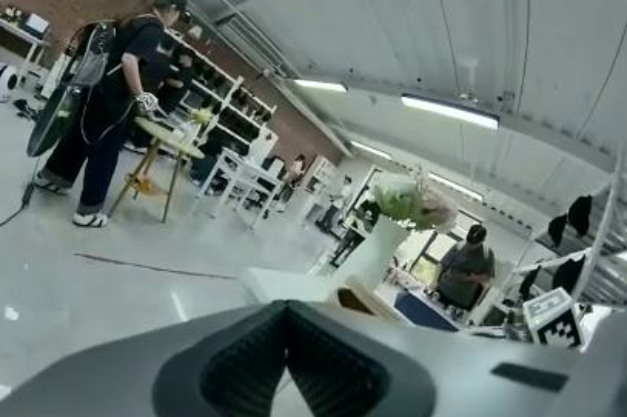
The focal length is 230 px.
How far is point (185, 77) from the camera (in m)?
3.149
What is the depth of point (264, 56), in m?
4.101
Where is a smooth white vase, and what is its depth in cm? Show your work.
Pixel: (367, 265)
Edge pixels: (359, 244), (388, 268)
Size in the image = sqrt((388 - 359)^2 + (268 - 244)^2) = 38 px
Actual size ≈ 7.8 cm
Depth = focal length * actual size / size in the image = 230 * 7.8 / 38 = 47.2 cm
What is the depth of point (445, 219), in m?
0.387
